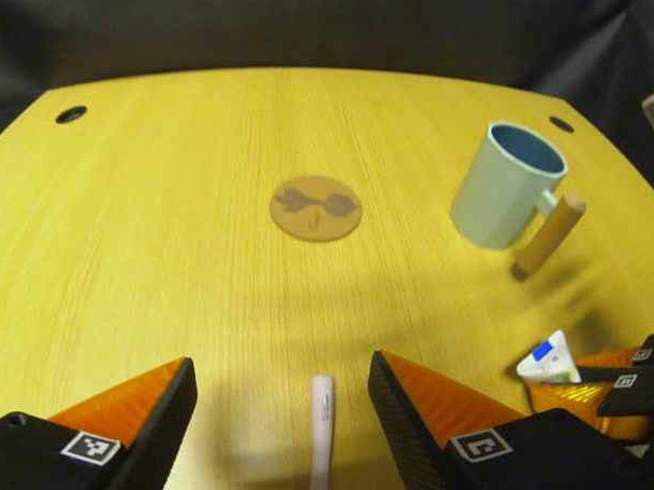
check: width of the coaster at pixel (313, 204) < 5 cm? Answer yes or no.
no
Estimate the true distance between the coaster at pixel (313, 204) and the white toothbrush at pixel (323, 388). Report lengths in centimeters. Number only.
17.5
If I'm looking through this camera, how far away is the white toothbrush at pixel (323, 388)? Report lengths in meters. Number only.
0.176
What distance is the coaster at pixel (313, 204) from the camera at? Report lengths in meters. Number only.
0.299
